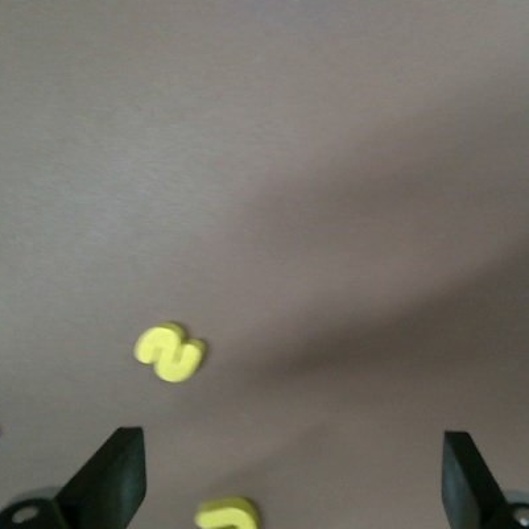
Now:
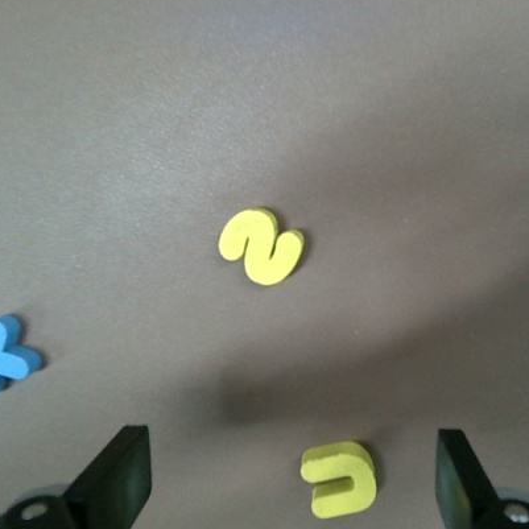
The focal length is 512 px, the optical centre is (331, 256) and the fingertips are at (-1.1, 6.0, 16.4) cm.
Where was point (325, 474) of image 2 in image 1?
[215, 523]
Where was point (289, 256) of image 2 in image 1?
[190, 362]
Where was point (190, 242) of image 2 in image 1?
[115, 346]
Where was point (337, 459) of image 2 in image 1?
[224, 511]
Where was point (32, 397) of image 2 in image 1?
out of view
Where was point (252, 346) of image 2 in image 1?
[162, 425]
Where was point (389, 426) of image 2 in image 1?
[273, 482]
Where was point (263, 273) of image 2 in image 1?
[170, 373]
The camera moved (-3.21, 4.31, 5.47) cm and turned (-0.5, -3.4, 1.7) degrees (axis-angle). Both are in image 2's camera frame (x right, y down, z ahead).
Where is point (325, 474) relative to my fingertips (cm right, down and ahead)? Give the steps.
Match in image 1: (215, 523)
Lens distortion: small
With the camera's turn undone = (215, 523) rotated by (0.5, 3.4, -1.7) degrees = (255, 517)
Parallax in x = 255 − 325 = -70 px
Pixels from centre = 255 − 331 = -76 px
Depth = (focal length × move right − pixels from centre × move ahead) ÷ parallax = (512 × (-3.21) − (-76) × 5.47) ÷ (-70) = (-1643.52 − (-415.72)) ÷ (-70) = -1227.8 ÷ (-70) = 17.5 cm
Right of the camera = (x − centre x) × depth ÷ focal length = (325 − 331) × 17.5 ÷ 512 = -0.2 cm
Down from the camera = (y − centre y) × depth ÷ focal length = (474 − 256) × 17.5 ÷ 512 = 7.5 cm
From the fingertips = (right, down, depth) − fingertips = (-0.2, 7.5, 17.5) − (-1.1, 6.0, 16.4) = (0.9, 1.5, 1.1) cm
Between the fingers? maybe
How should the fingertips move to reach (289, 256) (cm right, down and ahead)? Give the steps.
Match in image 1: (190, 362)
Lens distortion: small
With the camera's turn undone = (190, 362) rotated by (0.5, 3.4, -1.7) degrees = (225, 360)
Parallax in y = 360 − 256 = 104 px
Pixels from centre = 360 − 256 = 104 px
Depth = (focal length × move down − pixels from centre × move ahead) ÷ parallax = (512 × 4.31 − 104 × 5.47) ÷ 104 = (2206.72 − 568.88) ÷ 104 = 1637.84 ÷ 104 = 15.7 cm
Right of the camera = (x − centre x) × depth ÷ focal length = (289 − 331) × 15.7 ÷ 512 = -1.3 cm
Down from the camera = (y − centre y) × depth ÷ focal length = (256 − 256) × 15.7 ÷ 512 = 0.0 cm
From the fingertips = (right, down, depth) − fingertips = (-1.3, 0.0, 15.7) − (-1.1, 6.0, 16.4) = (-0.2, -6.0, -0.7) cm
Between the fingers? no
